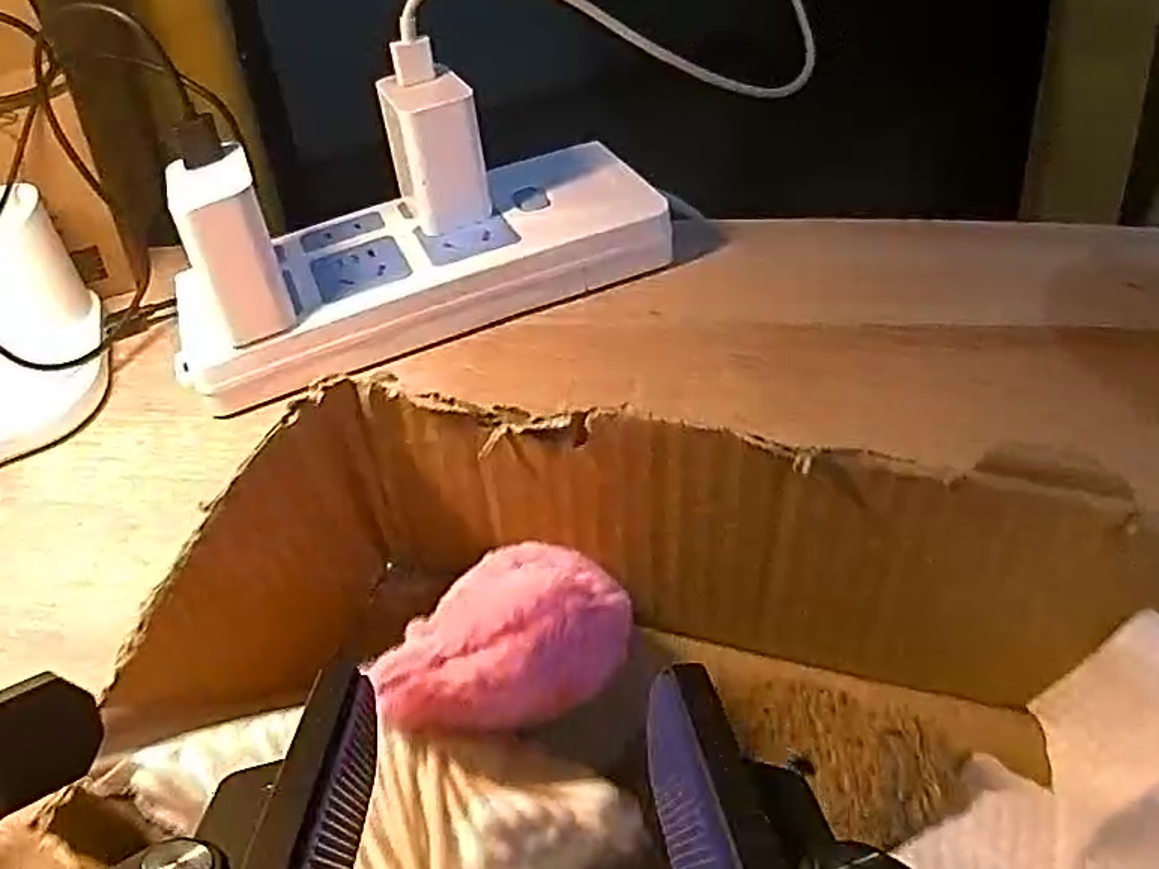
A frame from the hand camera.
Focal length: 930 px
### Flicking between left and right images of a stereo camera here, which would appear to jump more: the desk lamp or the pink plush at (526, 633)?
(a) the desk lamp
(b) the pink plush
(b) the pink plush

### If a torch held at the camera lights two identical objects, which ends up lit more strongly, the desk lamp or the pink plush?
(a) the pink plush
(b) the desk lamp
(a) the pink plush

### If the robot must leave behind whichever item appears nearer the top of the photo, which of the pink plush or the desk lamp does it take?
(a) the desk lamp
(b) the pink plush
(b) the pink plush

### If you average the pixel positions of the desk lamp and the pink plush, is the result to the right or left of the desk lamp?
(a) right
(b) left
(a) right

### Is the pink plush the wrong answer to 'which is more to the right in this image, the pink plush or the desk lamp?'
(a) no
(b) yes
(a) no

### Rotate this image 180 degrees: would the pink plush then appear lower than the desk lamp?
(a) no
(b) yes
(a) no

